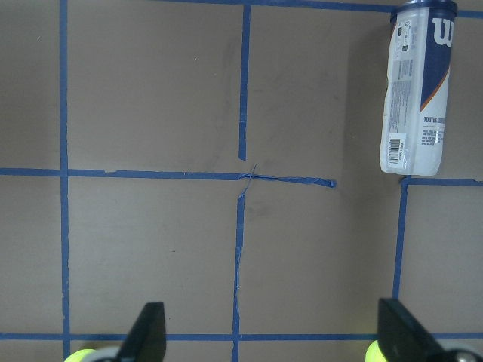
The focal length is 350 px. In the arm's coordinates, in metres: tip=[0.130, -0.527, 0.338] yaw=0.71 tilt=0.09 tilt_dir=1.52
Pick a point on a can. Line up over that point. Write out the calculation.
Can: at (423, 23)
Where the gripper would land: (238, 214)
Offset right in the image ≈ 0.221 m
Offset up in the image ≈ 0.234 m
Image right, in the arm's axes = (cos(yaw), sin(yaw)) = (cos(0.71), sin(0.71)) = (0.758, 0.652)
Image up, in the arm's axes = (-sin(yaw), cos(yaw)) = (-0.652, 0.758)
Move = offset right × image right + offset up × image up = 0.221 × (0.758, 0.652) + 0.234 × (-0.652, 0.758) = (0.015, 0.321) m
Target = tip + move = (0.130, -0.527) + (0.015, 0.321) = (0.145, -0.206) m
Distance to move = √(0.015² + 0.321²) = 0.321 m
Already lined up (within 0.02 m)? 0.321 ≥ 0.02, so no
